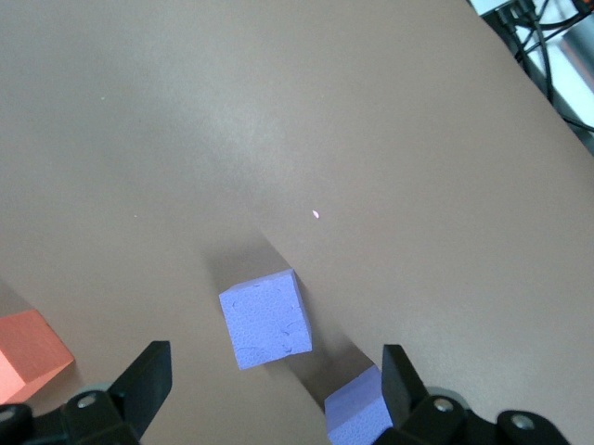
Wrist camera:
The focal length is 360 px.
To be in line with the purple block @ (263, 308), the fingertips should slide 18 millimetres to the left.
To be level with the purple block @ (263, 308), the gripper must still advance 112 millimetres.
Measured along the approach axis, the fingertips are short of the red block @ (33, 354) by 138 millimetres.
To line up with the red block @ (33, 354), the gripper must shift left.
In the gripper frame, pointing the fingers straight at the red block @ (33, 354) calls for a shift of 219 millimetres to the left and 61 millimetres down.
